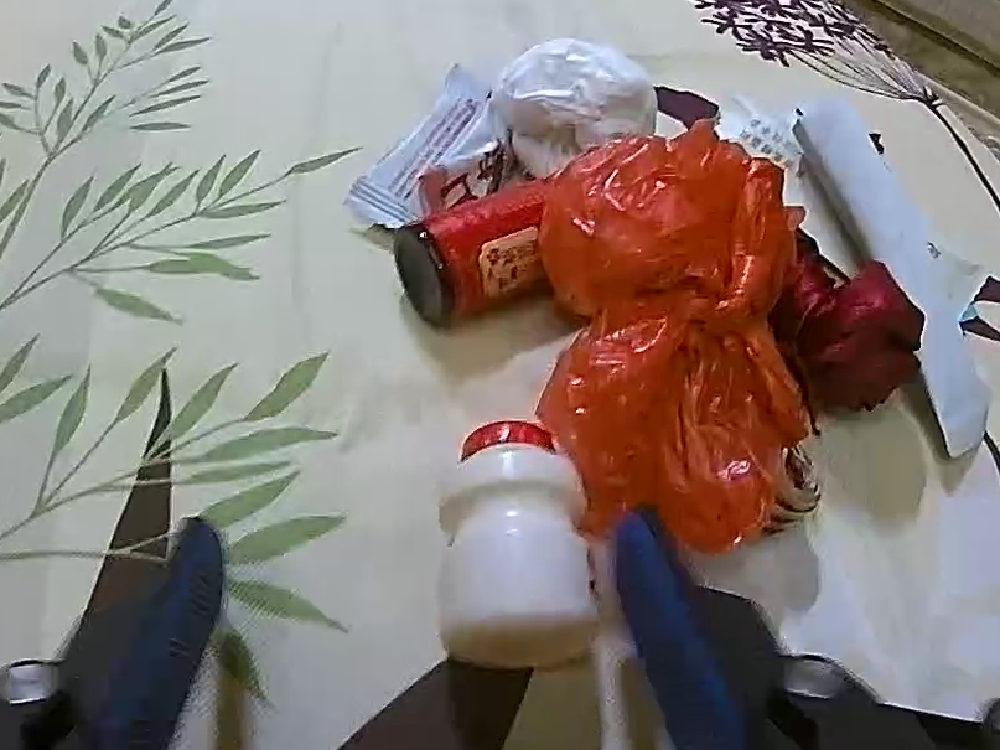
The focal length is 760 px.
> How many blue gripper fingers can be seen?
There are two blue gripper fingers in view.
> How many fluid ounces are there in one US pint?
There are 16 US fluid ounces in one US pint.
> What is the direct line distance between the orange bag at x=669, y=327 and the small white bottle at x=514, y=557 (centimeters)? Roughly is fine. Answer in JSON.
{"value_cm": 5}
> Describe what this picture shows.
A gripper is reaching over a plant-patterned cloth towards a cluttered group of bags, wrappers and containers.
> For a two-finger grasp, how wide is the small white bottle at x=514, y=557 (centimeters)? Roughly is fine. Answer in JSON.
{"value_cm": 2}
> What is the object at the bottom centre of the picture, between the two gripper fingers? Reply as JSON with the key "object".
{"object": "white bottle with a red cap"}
